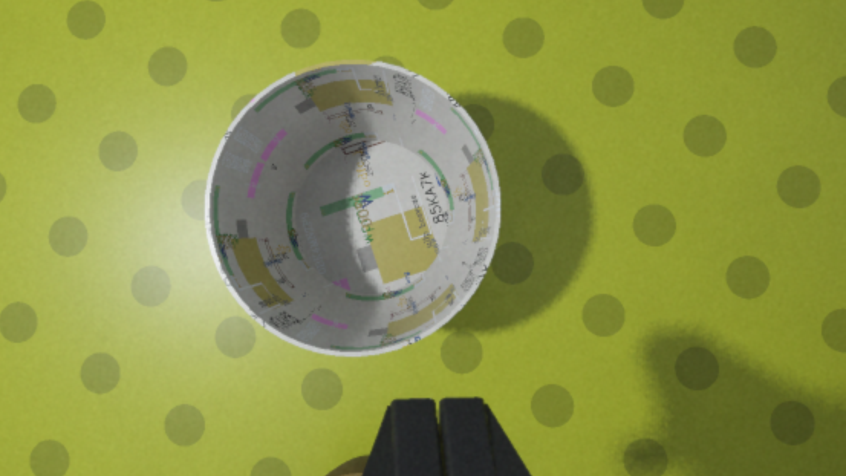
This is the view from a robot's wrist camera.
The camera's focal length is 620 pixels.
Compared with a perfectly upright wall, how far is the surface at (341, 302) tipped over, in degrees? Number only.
15
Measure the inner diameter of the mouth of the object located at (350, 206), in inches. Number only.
3.6
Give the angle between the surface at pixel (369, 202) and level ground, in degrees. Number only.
0
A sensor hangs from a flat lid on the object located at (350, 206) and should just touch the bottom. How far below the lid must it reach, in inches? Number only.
3.3
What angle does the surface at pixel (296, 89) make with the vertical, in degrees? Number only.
1
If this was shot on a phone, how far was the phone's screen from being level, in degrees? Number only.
1
